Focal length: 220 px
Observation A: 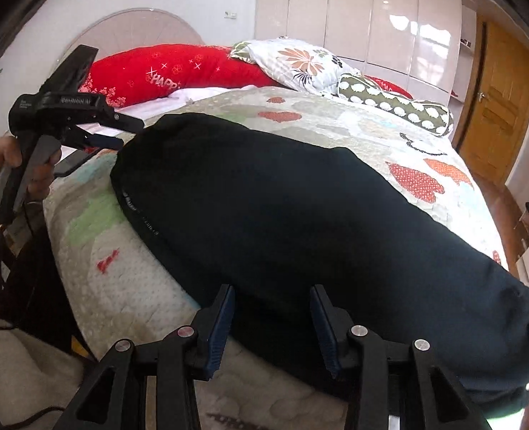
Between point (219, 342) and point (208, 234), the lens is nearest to point (219, 342).
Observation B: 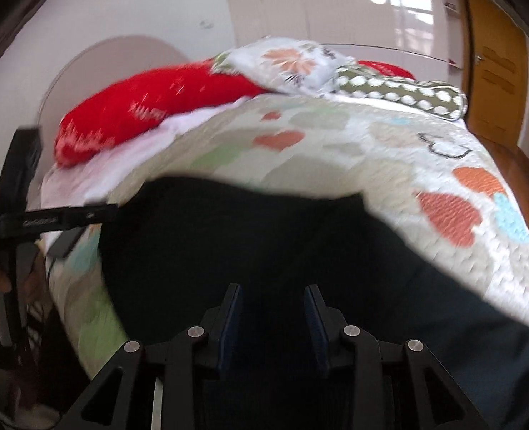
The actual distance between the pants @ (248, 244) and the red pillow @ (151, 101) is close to 72.7 centimetres.
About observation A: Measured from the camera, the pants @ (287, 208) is 16.6 centimetres away.
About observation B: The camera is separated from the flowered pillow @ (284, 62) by 60.1 centimetres.
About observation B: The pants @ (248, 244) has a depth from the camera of 17.8 centimetres.
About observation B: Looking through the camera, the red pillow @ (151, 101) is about 62.6 centimetres away.
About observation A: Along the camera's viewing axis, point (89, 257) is 14.6 centimetres out.
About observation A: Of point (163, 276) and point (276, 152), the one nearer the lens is point (163, 276).
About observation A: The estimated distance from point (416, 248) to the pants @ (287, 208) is 10.8 centimetres.
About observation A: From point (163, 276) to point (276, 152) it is 16.0 centimetres.
